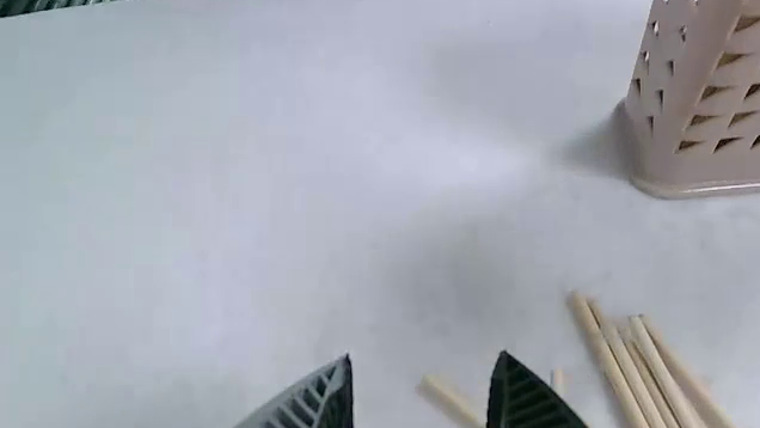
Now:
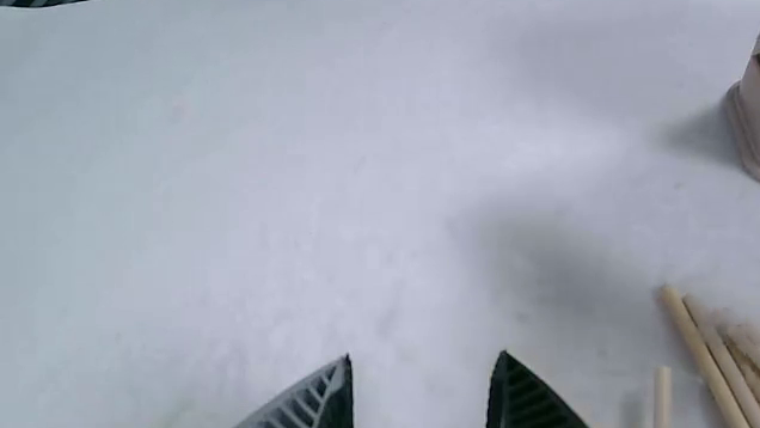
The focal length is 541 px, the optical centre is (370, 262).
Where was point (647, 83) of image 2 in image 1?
[546, 101]
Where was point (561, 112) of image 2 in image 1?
[472, 135]
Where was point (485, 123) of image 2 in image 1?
[406, 150]
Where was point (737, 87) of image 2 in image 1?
[623, 104]
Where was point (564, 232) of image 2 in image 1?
[483, 251]
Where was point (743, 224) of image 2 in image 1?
[633, 231]
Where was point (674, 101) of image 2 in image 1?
[570, 118]
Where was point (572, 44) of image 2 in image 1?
[479, 65]
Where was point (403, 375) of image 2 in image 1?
hidden
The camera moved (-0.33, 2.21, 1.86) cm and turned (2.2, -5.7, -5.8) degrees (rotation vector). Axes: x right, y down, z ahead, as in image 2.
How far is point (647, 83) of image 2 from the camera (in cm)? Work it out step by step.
Same point in image 1: (546, 101)
Lens distortion: small
With the camera's turn undone = (546, 101) rotated by (-2.2, 5.7, 5.8) degrees = (621, 139)
Parallax in y = 139 - 83 = 56 px
Pixels from centre = 139 - 262 = -123 px
Depth = (focal length × move down - pixels from centre × move ahead) / parallax = (541 × 2.21 - (-123) × 1.86) / 56 = (1195.61 - (-228.78)) / 56 = 1424.39 / 56 = 25.4 cm
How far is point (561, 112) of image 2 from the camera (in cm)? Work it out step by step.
Same point in image 1: (472, 135)
Lens distortion: small
With the camera's turn undone = (472, 135) rotated by (-2.2, 5.7, 5.8) degrees = (539, 168)
Parallax in y = 168 - 112 = 56 px
Pixels from centre = 168 - 262 = -94 px
Depth = (focal length × move down - pixels from centre × move ahead) / parallax = (541 × 2.21 - (-94) × 1.86) / 56 = (1195.61 - (-174.84)) / 56 = 1370.45 / 56 = 24.5 cm
